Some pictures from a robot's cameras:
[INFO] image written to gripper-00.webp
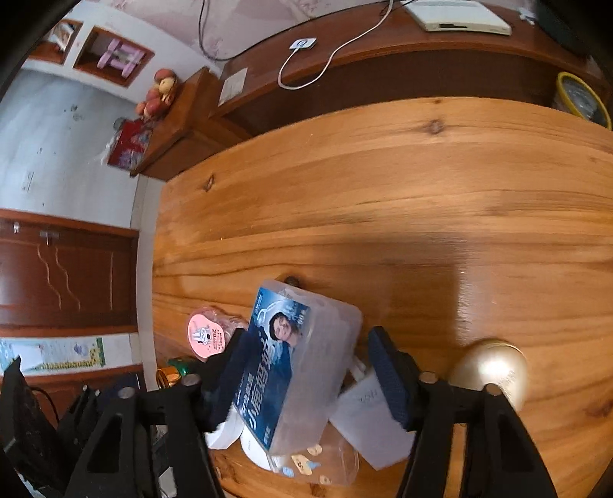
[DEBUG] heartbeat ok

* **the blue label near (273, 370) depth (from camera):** 10 centimeters
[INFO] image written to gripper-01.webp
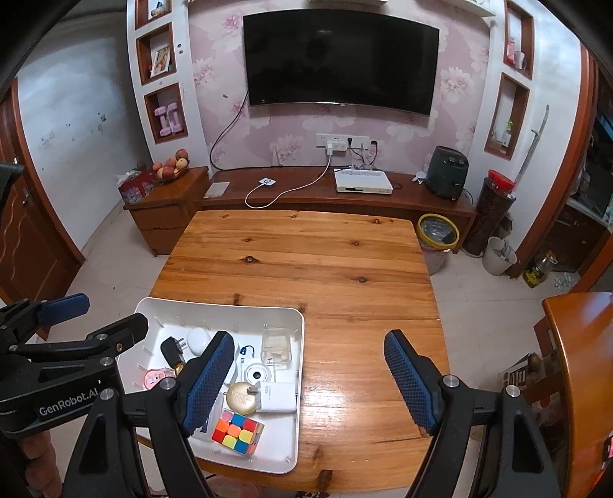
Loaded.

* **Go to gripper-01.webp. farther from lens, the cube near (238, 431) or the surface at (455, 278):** the surface at (455, 278)
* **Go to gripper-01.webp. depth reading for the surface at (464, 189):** 135 centimeters
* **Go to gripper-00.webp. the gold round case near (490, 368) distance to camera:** 9 centimeters
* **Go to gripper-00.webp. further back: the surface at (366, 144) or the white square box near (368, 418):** the surface at (366, 144)
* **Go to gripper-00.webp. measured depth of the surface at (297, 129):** 17 centimeters
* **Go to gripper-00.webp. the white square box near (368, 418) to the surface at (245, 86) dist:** 96 centimeters
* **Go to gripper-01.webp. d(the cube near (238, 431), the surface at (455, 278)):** 148 centimeters
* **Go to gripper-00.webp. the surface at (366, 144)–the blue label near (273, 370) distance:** 15 centimeters
